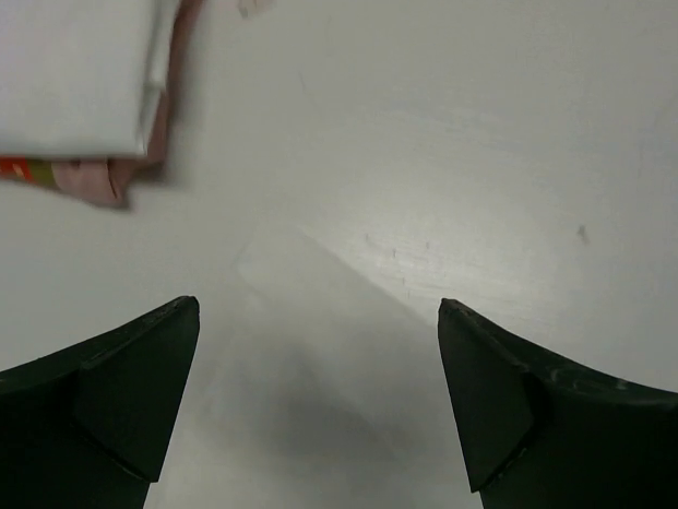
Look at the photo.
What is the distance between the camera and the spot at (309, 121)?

About 28.0 centimetres

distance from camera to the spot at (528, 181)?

About 25.5 centimetres

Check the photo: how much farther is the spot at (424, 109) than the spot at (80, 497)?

About 18.7 centimetres

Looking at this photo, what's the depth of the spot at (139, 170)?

About 29.1 centimetres

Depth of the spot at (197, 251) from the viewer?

About 27.9 centimetres

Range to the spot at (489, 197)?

About 25.7 centimetres

